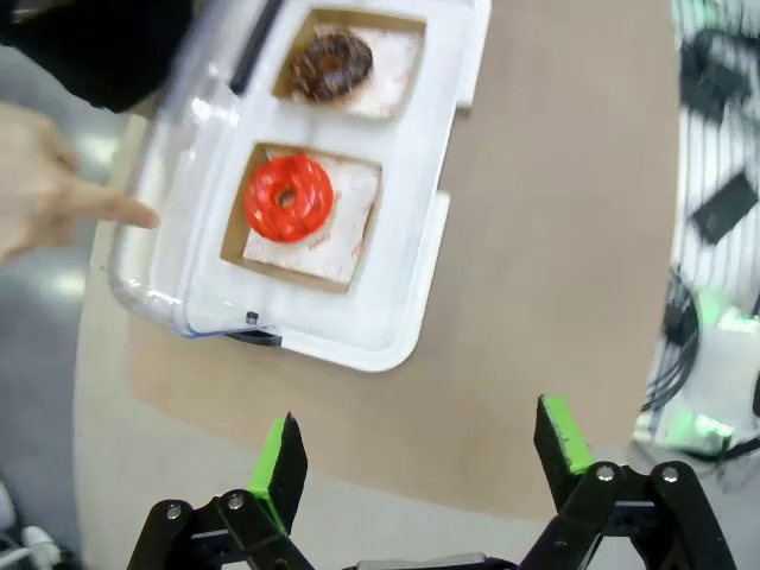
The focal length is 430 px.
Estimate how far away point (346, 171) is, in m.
0.424
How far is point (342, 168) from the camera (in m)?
0.424
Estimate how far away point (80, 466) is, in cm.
152.9
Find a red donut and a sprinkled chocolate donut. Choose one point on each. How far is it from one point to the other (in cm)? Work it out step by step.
Red donut: at (289, 192), depth ≈ 41.6 cm
Sprinkled chocolate donut: at (334, 64), depth ≈ 41.2 cm
Offset across the image ≈ 14.9 cm
Depth offset = 41.6 − 41.2 = 0.4 cm
Distance = √(offset across the image² + depth offset²) = √(14.9² + 0.4²) = 14.9 cm
